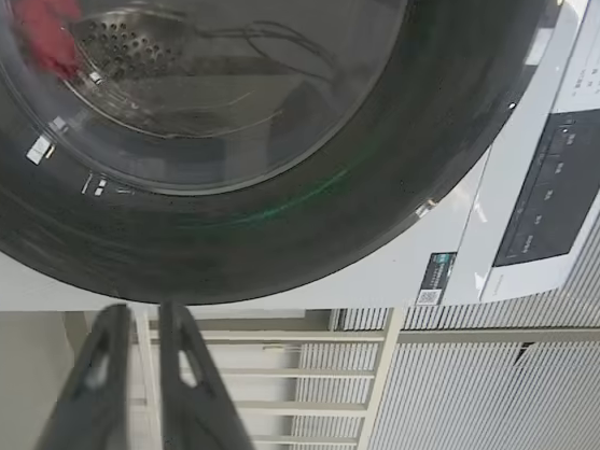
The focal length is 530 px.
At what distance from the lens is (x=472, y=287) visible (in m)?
0.570

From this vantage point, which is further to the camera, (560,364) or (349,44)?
(560,364)

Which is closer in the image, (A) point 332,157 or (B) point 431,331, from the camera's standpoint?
(A) point 332,157

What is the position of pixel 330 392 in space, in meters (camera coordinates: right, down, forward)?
(0.114, 0.638, 2.044)

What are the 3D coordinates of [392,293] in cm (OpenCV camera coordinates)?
(8.9, 6.9, 55.7)

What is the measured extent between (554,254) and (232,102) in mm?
346

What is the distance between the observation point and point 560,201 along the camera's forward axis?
53.7cm

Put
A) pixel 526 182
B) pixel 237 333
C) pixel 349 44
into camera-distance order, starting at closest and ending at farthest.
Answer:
pixel 349 44 → pixel 526 182 → pixel 237 333

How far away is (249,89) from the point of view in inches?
17.50

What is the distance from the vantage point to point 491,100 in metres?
0.410

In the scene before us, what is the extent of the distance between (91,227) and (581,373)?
2.289 m

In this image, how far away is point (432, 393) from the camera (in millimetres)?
2227

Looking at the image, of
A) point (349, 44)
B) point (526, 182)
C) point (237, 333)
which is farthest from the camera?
point (237, 333)

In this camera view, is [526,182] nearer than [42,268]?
No

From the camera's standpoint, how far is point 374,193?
43.9 centimetres

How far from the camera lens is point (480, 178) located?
502mm

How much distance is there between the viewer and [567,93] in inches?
18.68

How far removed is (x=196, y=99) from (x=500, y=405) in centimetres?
223.6

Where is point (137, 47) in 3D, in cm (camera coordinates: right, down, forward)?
(-13.8, -15.4, 44.6)

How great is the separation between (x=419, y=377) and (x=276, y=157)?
1.893 meters

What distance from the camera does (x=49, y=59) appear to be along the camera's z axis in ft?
1.375

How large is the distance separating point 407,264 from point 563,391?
2105 millimetres

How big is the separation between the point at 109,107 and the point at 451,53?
0.888 ft
